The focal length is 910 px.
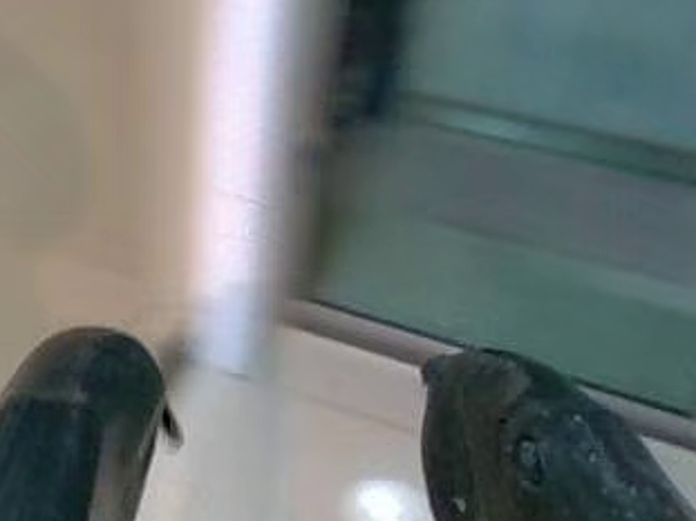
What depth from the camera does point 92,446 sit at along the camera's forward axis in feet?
0.224

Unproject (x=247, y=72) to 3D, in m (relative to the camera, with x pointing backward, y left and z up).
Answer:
(-0.905, 0.102, 0.188)

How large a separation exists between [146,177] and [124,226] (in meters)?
0.050

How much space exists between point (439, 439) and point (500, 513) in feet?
0.065

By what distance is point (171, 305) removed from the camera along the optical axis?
89.7cm

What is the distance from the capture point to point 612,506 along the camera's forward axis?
0.068 meters

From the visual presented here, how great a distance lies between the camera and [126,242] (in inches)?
32.01

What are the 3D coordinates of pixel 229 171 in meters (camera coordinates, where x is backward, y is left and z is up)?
(-0.928, 0.123, 0.092)

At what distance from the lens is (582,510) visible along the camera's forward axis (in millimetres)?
68

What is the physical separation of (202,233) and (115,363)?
0.843 meters

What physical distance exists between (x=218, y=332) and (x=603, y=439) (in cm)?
94.4

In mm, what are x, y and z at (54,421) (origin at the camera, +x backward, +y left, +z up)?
(-68, 23, -13)

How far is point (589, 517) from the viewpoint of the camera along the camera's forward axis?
0.221 ft

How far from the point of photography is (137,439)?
0.082 meters

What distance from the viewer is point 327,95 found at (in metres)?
1.000

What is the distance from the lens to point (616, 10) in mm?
1004
